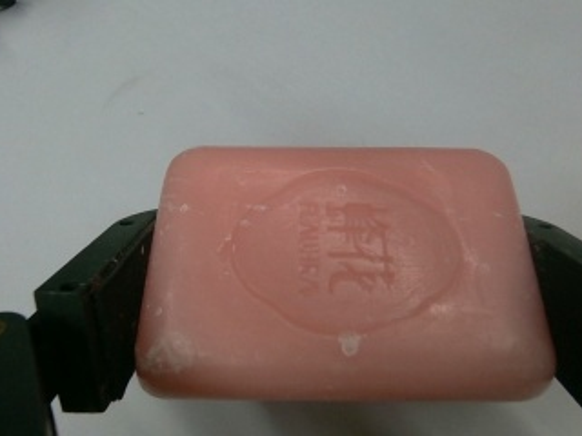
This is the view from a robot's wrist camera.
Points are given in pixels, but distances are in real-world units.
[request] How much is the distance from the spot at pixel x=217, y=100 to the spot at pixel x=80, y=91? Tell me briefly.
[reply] It comes to 6.3 centimeters.
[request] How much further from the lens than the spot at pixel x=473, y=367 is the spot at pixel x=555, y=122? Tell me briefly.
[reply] Depth difference is 8.7 centimeters.
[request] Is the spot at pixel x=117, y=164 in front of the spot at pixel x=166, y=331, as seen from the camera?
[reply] no
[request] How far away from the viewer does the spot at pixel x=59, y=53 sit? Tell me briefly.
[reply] Roughly 18.9 centimeters from the viewpoint.
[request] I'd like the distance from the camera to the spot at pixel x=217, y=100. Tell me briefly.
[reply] Somewhere near 16.9 centimeters.
